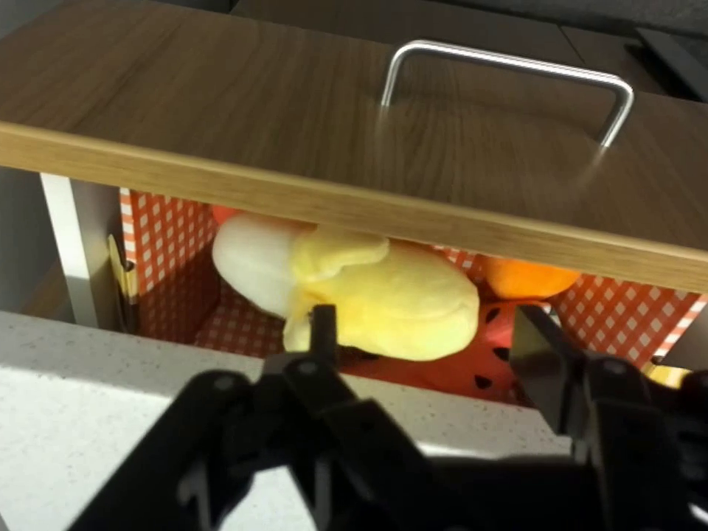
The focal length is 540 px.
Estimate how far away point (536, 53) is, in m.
0.677
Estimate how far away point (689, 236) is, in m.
0.197
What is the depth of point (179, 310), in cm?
33.1
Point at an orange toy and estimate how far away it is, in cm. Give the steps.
Location: (521, 281)
Opposite edges: (485, 276), (569, 286)
Span in pixels = √((569 - 485)² + (286 - 276)²) = 85 px
Physical span ≈ 4.5 cm
Distance from the camera = focal length · physical span / span in pixels = 540 · 4.5 / 85 = 28.6 cm
